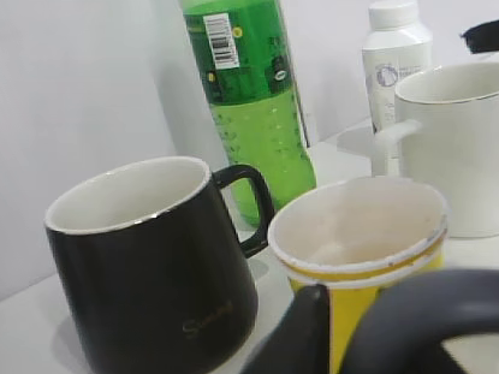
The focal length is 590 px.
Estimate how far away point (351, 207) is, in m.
0.256
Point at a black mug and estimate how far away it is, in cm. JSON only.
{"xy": [150, 256], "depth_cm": 26.2}
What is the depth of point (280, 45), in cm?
38.8
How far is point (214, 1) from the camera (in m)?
0.363
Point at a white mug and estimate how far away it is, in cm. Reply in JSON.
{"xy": [461, 130], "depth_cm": 33.9}
